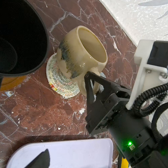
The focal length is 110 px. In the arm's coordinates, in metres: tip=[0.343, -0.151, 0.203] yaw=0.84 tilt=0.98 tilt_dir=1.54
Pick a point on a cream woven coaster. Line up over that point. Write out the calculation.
Cream woven coaster: at (58, 83)
Going straight down, the gripper lands at: (22, 128)
Gap right in the picture: about 0.067 m
Gap up in the picture: about 0.091 m
Picture right, in the arm's axes = (cos(yaw), sin(yaw)) = (cos(0.84), sin(0.84)) = (0.667, 0.745)
Picture up, in the arm's axes = (-sin(yaw), cos(yaw)) = (-0.745, 0.667)
Move = gap right * picture right + gap up * picture up = 0.067 * (0.667, 0.745) + 0.091 * (-0.745, 0.667) = (-0.023, 0.111) m
Goal = tip + move = (0.343, -0.151) + (-0.023, 0.111) = (0.320, -0.040) m
Length of the move = sqrt((-0.023)^2 + 0.111^2) = 0.113 m
Lined up before the move (within 0.02 m)? 0.113 >= 0.02, so no
